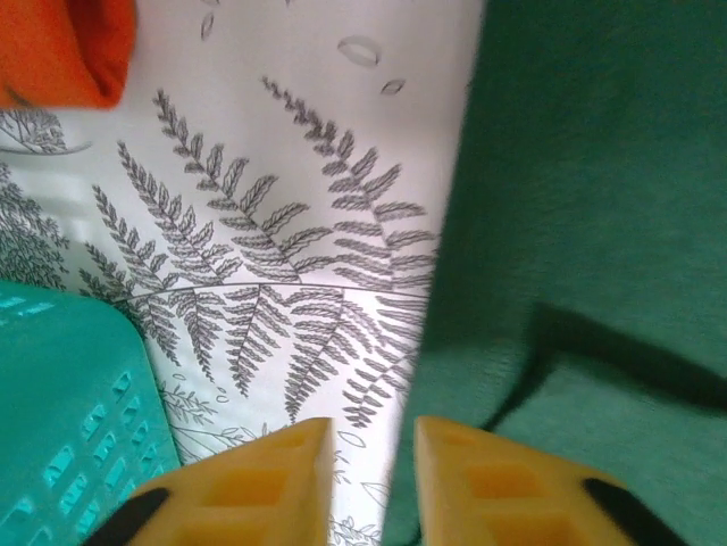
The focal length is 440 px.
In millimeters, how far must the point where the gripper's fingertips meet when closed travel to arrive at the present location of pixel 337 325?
35

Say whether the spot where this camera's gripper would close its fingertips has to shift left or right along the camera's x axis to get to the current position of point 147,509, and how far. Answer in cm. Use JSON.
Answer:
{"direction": "left", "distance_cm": 3.1}

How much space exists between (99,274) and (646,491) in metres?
0.170

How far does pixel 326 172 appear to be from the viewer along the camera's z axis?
0.100 meters

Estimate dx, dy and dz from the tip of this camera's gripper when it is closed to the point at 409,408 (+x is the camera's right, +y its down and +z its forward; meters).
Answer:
(0.010, 0.004, 0.033)

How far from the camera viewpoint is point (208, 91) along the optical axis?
10.0 cm

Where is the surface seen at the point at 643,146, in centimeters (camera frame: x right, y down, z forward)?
(5.0, -2.3, 7.9)

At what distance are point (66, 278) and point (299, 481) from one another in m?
0.123

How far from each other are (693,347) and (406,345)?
2.51 inches

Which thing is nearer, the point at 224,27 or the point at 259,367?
the point at 224,27

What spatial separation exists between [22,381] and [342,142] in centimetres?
9.3

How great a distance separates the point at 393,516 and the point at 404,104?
0.440 feet

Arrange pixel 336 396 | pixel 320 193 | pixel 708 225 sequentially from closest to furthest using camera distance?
pixel 708 225 → pixel 320 193 → pixel 336 396

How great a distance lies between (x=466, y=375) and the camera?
11.5cm

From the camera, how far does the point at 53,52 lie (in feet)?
0.277

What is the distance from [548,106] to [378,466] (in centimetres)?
11.5

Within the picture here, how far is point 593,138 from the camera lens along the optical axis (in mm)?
81

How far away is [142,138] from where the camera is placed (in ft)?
0.363

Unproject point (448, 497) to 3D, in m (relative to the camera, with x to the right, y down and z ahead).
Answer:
(0.012, 0.033, 0.065)

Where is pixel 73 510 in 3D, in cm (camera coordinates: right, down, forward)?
(-7.6, 6.1, 11.3)

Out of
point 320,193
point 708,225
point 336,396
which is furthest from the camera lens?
point 336,396

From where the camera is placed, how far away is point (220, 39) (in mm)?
93

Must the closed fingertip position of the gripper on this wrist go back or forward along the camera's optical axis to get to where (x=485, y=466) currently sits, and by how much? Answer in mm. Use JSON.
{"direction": "back", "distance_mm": 24}

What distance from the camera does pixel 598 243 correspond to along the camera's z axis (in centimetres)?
8.9

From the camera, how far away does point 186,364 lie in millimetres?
147

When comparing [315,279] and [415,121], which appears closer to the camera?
[415,121]
